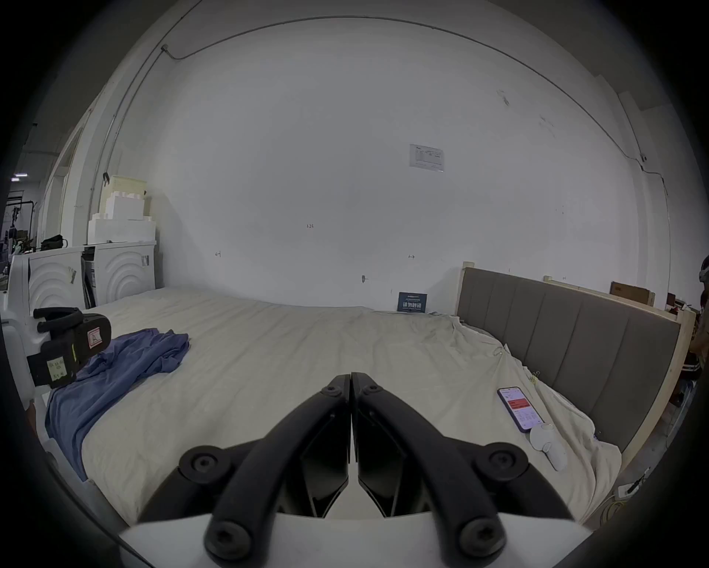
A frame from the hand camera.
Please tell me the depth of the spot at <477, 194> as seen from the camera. 113.3 centimeters
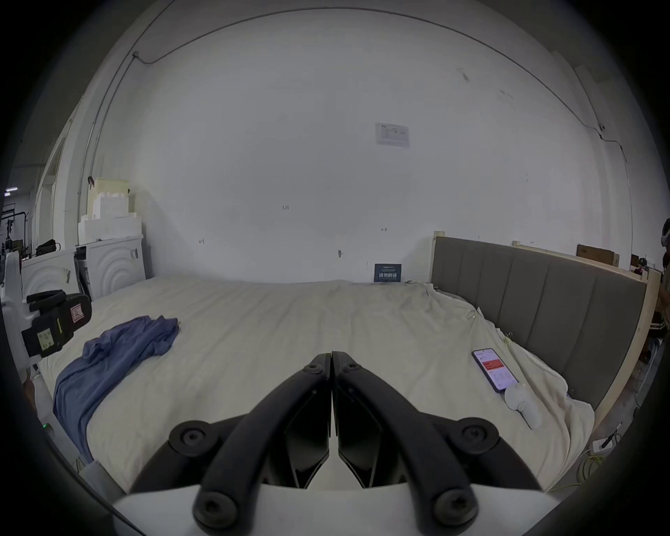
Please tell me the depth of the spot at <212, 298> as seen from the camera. 83.3 centimeters
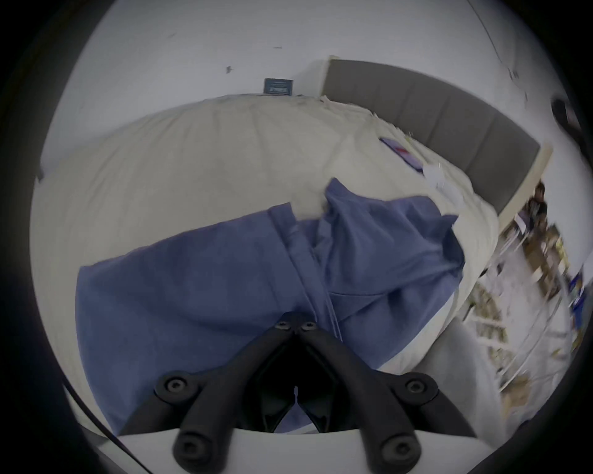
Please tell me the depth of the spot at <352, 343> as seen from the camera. 11.2 centimeters
